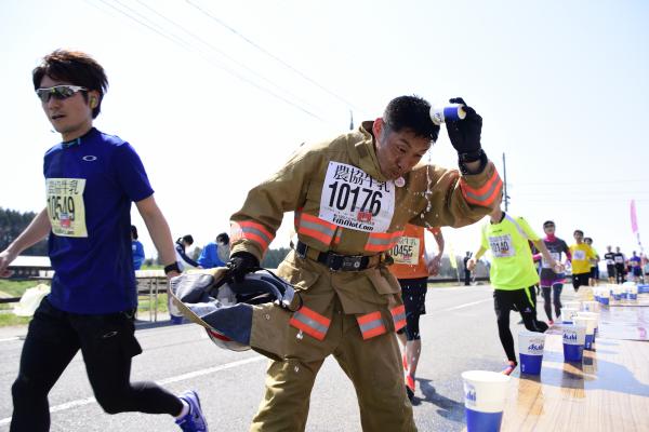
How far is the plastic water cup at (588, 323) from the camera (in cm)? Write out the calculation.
Edge pixels: (588, 311), (588, 334)
Physical span: about 15.4 cm
Apparent span = 334 - 311 = 23 px
Focal length: about 510 px
Depth = focal length * physical span / apparent span = 510 * 15.4 / 23 = 341.5 cm
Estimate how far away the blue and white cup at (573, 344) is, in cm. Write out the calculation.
Edge pixels: (573, 324), (573, 364)
Physical span: about 23.5 cm
Apparent span = 364 - 324 = 40 px
Depth = focal length * physical span / apparent span = 510 * 23.5 / 40 = 299.6 cm
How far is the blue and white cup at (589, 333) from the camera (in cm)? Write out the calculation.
Edge pixels: (585, 312), (586, 349)
Physical span: about 24.2 cm
Apparent span = sqrt((586 - 585)^2 + (349 - 312)^2) = 37 px
Depth = focal length * physical span / apparent span = 510 * 24.2 / 37 = 333.6 cm
